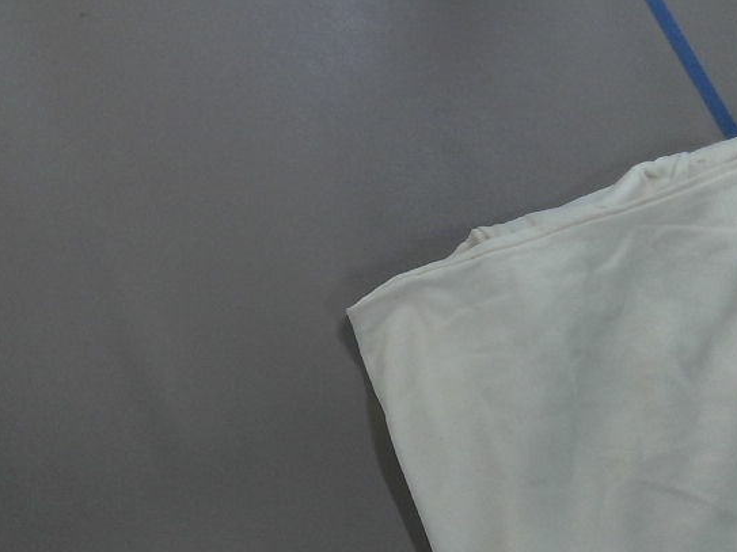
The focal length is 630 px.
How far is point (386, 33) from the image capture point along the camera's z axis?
11.99 inches

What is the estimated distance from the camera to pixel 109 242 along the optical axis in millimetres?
255

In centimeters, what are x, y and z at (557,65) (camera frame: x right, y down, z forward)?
(9.2, -10.3, 31.5)

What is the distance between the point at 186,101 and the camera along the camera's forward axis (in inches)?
10.93

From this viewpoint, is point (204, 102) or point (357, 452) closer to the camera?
point (357, 452)

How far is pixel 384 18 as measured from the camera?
0.31 m

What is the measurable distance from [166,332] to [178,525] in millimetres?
73

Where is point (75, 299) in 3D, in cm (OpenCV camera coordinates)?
(-11.6, 0.9, 24.6)

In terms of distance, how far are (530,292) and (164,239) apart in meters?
0.16

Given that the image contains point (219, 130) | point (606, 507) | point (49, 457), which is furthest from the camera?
point (219, 130)

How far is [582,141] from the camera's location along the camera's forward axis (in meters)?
0.30

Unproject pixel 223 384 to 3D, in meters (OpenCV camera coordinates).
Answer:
(-0.057, 0.043, 0.246)

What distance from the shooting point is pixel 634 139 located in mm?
310

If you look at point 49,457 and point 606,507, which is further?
point 606,507

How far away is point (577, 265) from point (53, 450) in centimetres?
22.8

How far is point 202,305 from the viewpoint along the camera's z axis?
0.25 meters

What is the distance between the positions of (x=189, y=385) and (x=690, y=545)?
8.26 inches

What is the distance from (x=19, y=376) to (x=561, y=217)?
23.5 centimetres

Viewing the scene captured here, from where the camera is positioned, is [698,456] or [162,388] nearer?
[162,388]

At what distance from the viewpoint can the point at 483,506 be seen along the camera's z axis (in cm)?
24.7

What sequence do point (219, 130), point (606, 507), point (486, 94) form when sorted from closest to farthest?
point (606, 507)
point (219, 130)
point (486, 94)

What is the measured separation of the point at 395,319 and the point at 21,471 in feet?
0.50

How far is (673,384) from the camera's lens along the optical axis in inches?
10.86
